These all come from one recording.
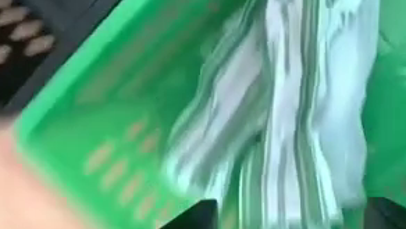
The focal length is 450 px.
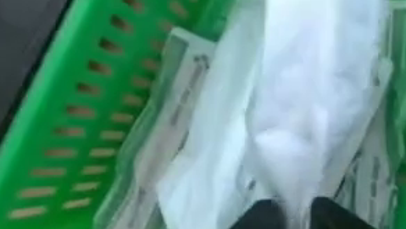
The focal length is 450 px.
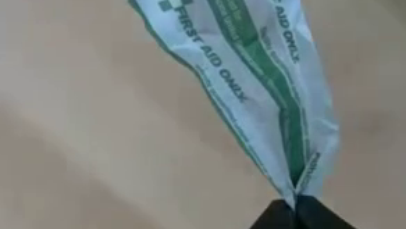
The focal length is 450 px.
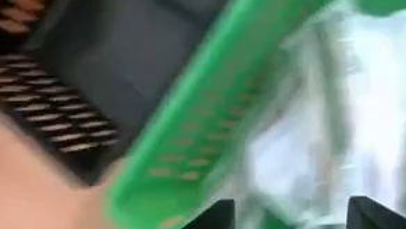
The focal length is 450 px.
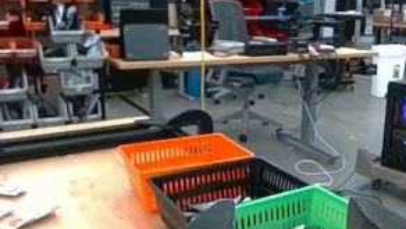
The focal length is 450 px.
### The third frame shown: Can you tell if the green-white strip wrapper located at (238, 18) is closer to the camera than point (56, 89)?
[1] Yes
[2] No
[1] Yes

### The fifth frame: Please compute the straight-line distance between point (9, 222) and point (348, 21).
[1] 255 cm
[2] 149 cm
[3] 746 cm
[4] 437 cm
[4] 437 cm

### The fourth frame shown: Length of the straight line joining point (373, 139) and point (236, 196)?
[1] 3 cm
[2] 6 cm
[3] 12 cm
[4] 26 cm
[2] 6 cm

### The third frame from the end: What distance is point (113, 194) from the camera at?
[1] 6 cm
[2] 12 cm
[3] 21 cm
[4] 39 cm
[3] 21 cm

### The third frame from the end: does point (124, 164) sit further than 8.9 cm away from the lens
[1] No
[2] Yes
[2] Yes

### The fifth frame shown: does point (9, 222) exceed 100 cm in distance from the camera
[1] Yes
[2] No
[2] No

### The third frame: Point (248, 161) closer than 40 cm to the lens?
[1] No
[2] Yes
[2] Yes

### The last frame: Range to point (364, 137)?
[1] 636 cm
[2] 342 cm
[2] 342 cm

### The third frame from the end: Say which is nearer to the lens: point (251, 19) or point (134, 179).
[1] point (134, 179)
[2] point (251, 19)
[2] point (251, 19)

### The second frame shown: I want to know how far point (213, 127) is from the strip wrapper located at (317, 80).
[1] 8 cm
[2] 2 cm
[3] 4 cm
[3] 4 cm

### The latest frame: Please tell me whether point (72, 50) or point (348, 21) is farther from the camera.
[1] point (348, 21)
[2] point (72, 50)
[1] point (348, 21)

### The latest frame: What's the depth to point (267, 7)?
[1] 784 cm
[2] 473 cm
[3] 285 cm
[2] 473 cm

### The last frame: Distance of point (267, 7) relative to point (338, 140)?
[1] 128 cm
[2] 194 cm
[2] 194 cm

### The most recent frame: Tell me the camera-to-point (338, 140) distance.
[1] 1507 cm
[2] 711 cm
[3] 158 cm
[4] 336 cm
[4] 336 cm

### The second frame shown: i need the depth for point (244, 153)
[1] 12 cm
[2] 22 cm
[1] 12 cm

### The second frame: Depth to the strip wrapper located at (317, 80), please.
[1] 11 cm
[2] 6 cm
[1] 11 cm

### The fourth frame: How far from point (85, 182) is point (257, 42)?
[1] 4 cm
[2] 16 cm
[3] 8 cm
[3] 8 cm

